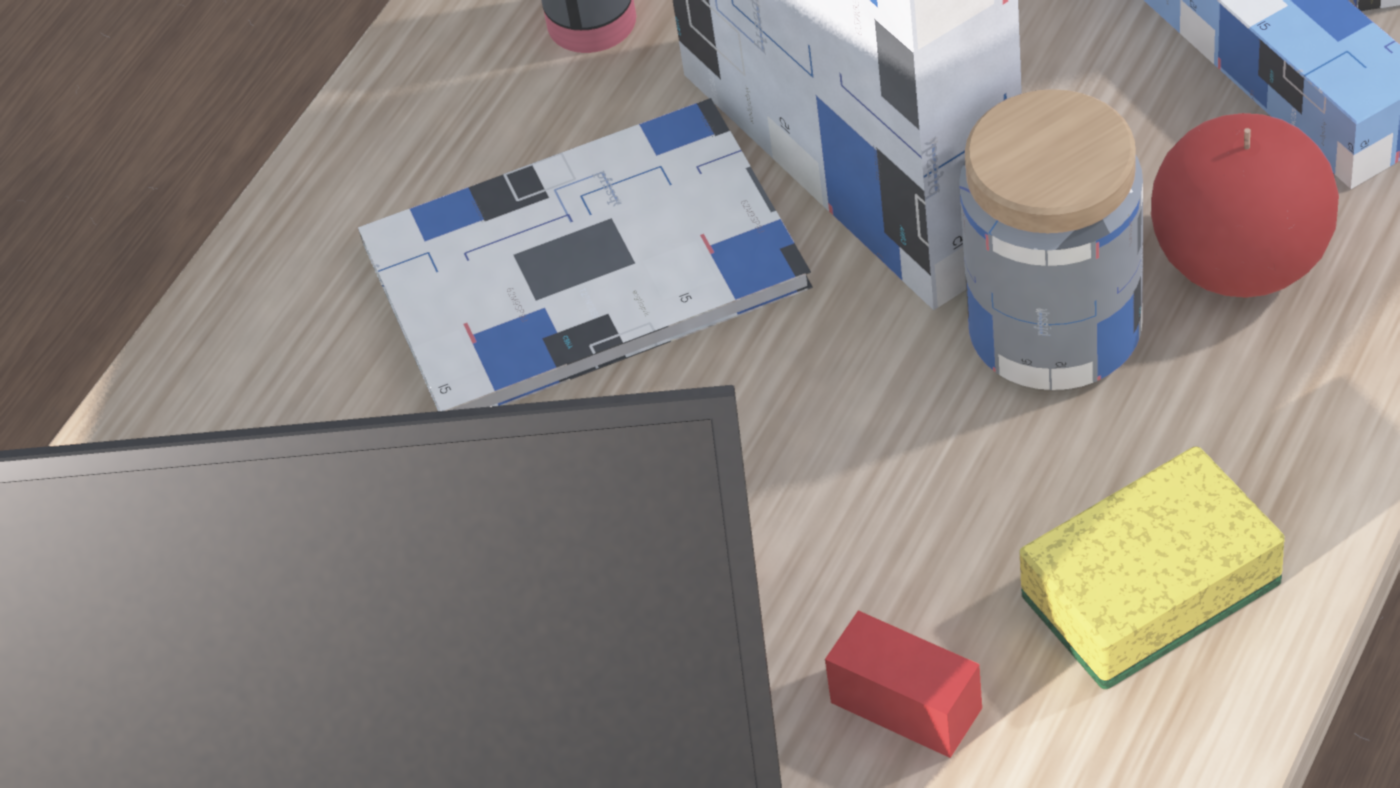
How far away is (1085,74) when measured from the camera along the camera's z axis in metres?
1.419

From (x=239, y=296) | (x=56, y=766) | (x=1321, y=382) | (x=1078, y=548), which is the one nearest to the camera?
(x=56, y=766)

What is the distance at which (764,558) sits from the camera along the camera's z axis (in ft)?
4.170

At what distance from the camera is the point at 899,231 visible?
52.23 inches

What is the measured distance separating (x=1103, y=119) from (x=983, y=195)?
0.060 m

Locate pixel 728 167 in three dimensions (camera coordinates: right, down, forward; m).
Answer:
(0.013, -0.102, 1.392)

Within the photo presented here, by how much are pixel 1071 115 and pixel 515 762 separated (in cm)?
34.8

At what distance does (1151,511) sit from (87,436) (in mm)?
465

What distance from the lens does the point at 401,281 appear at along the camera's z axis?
1.371m

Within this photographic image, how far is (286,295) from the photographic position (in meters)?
1.389

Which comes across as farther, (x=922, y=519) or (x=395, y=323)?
(x=395, y=323)

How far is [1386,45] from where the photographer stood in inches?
53.20

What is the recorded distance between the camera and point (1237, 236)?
1.278 metres

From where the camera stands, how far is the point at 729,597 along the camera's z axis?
1100 millimetres

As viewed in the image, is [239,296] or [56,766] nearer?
[56,766]

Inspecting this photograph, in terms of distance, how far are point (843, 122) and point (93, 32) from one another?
1.279 m

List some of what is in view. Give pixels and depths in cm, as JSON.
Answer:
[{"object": "book", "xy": [583, 259], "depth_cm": 136.8}, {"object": "sponge", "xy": [1151, 566], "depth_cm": 120.8}]

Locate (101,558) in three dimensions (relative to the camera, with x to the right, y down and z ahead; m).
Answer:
(-0.213, 0.058, 1.098)
